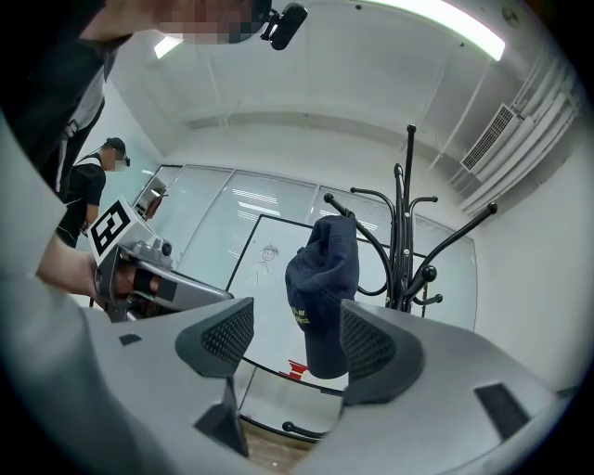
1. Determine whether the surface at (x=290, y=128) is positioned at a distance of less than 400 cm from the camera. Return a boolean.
true
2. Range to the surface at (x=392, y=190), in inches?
Roughly 58.0 in from the viewpoint.
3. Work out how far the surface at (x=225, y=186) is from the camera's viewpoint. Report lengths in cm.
That's 156.6 cm.
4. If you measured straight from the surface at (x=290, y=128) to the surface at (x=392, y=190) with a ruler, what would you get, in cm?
Close to 183.9 cm.
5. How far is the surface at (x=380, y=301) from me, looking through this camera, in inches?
That's 27.5 in.
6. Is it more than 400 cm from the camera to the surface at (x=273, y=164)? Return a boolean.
false
